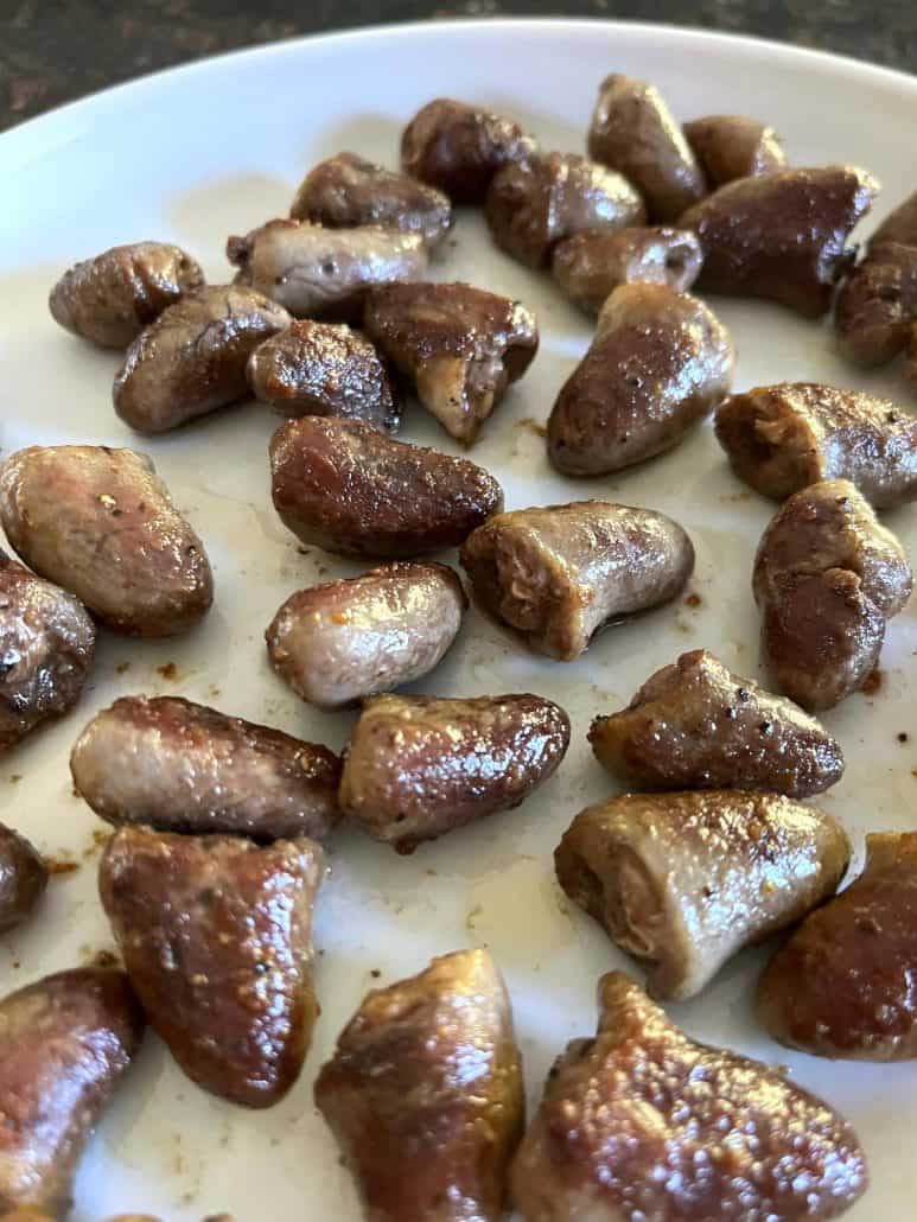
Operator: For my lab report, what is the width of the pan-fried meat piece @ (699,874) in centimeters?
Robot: Around 2.1 centimeters.
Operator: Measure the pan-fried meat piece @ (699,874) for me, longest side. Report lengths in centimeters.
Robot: Around 3.1 centimeters.
